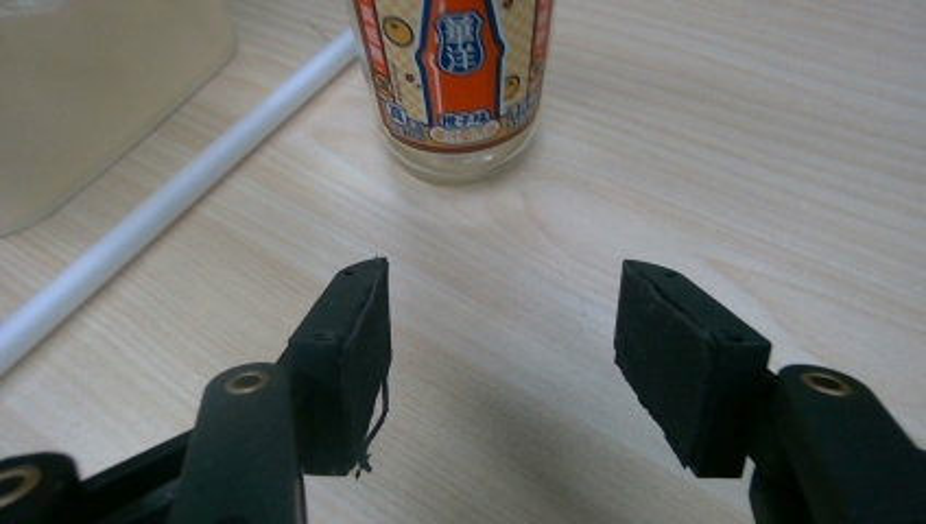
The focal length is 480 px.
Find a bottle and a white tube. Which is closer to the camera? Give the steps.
Bottle: at (455, 51), depth ≈ 12.3 cm
White tube: at (27, 326), depth ≈ 15.1 cm
Compare the depths: 12.3 < 15.1
Answer: bottle
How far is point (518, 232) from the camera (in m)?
0.166
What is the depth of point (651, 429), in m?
0.132
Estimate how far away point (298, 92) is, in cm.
20.5
